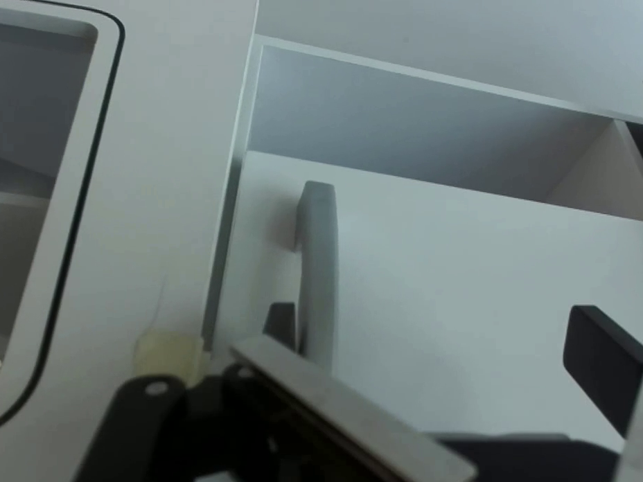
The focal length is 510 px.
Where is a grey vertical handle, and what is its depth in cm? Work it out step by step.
Location: (318, 270)
Opposite edges: (301, 276), (337, 275)
Span in the image = sqrt((337 - 301)^2 + (276 - 275)^2) = 36 px
Actual span: about 1.2 cm
Distance = focal length * actual span / span in the image = 510 * 1.2 / 36 = 17.0 cm
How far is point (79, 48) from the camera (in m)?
0.26
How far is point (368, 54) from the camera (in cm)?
39.2
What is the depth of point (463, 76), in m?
0.41
